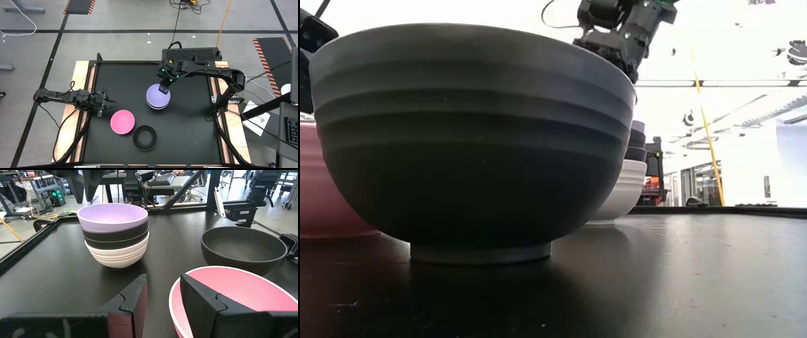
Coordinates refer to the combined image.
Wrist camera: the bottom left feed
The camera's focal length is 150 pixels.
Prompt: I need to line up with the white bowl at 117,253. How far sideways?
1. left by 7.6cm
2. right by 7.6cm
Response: 1.

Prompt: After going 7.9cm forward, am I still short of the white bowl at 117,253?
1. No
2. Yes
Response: 2.

